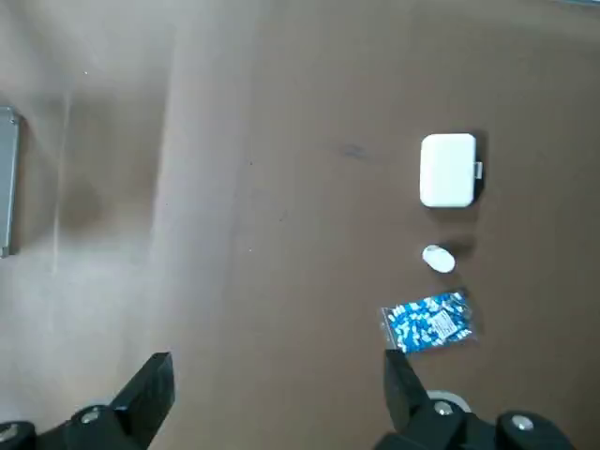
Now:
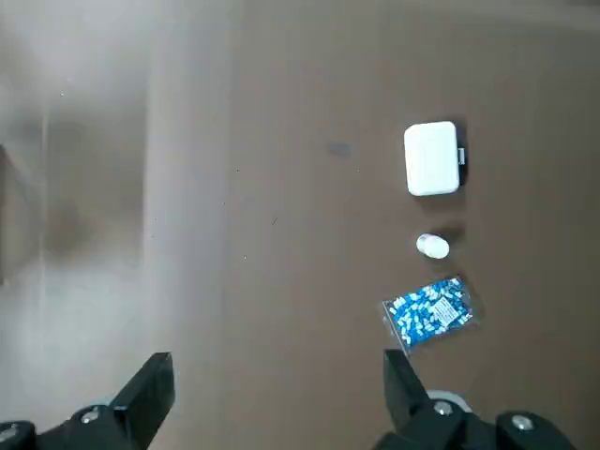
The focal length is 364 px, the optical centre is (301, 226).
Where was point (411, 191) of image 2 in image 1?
[423, 202]
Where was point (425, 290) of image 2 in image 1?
[426, 301]
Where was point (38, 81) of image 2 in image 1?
[64, 58]
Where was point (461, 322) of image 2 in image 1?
[459, 336]
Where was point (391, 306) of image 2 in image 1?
[390, 313]
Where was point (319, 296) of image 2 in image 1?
[320, 296]
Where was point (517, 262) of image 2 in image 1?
[524, 282]
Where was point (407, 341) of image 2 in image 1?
[402, 349]
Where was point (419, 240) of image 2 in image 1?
[425, 251]
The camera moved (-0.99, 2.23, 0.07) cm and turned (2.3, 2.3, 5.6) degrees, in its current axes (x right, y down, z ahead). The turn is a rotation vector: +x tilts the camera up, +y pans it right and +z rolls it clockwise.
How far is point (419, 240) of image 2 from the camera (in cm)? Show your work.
Match in image 1: (425, 251)
Lens distortion: small
Without the rotation = (425, 251) rotated by (-2.3, -2.3, -5.6) degrees = (412, 254)
Disparity in y = 254 − 240 = 14 px
Pixels from centre = 254 − 226 = 28 px
Depth = (focal length × move down − pixels from centre × move ahead) / disparity = (364 × 2.23 − 28 × 0.07) / 14 = (811.72 − 1.96) / 14 = 809.76 / 14 = 57.8 cm
